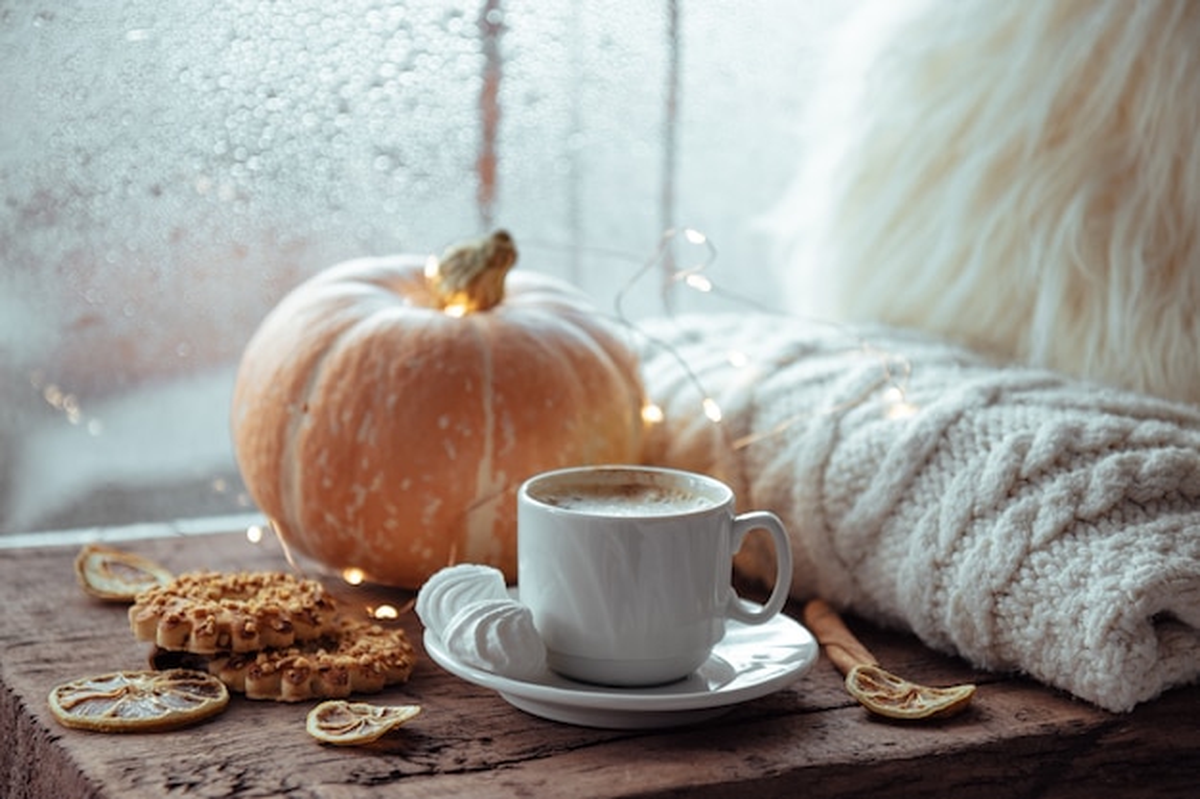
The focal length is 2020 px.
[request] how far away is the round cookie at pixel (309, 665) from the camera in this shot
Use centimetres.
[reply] I'd estimate 73.1 cm.
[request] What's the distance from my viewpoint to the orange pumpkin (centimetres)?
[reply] It's 80.8 cm away.
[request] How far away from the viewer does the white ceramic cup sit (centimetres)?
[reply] The camera is 70.2 cm from the white ceramic cup.
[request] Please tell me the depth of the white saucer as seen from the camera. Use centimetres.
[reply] It's roughly 69.2 cm from the lens.
